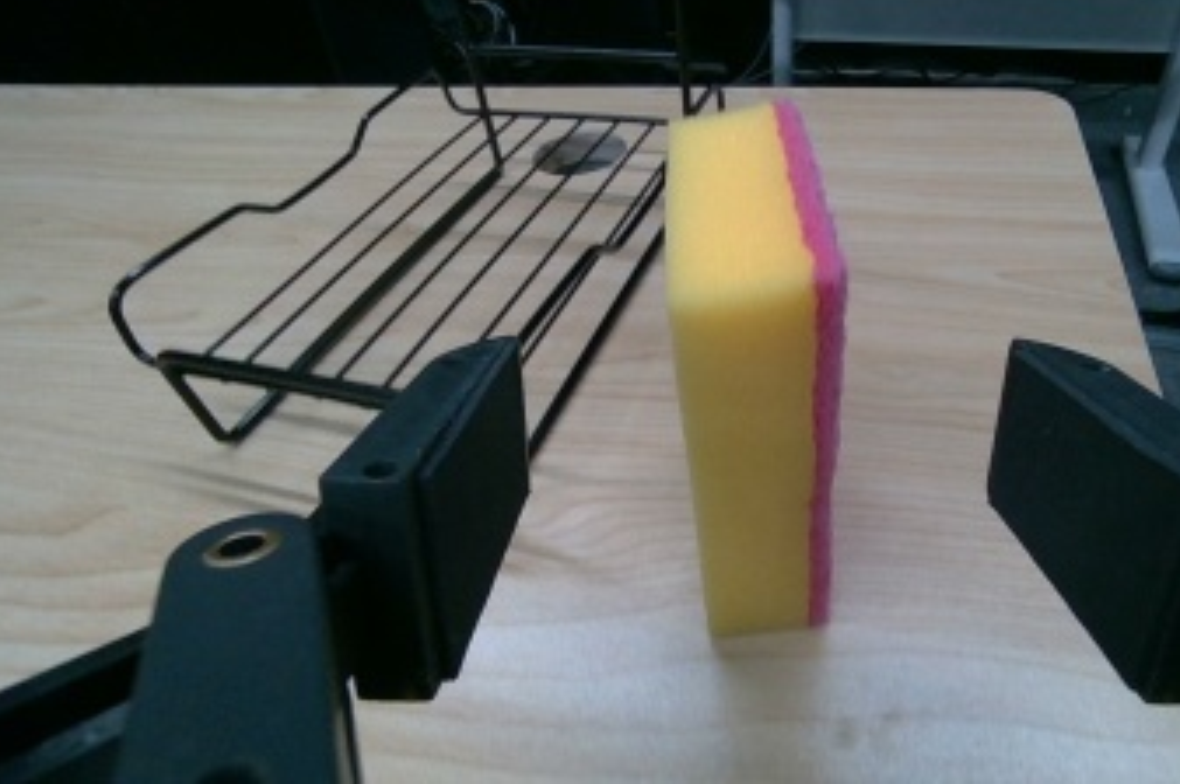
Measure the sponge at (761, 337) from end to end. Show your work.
Physical span ≈ 12.1 cm
Endpoints: (736, 114), (795, 625)
Apparent span = √((795 − 736)² + (625 − 114)²) = 514 px
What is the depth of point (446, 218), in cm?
36.1
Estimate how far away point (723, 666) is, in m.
0.187
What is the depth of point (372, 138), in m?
0.439
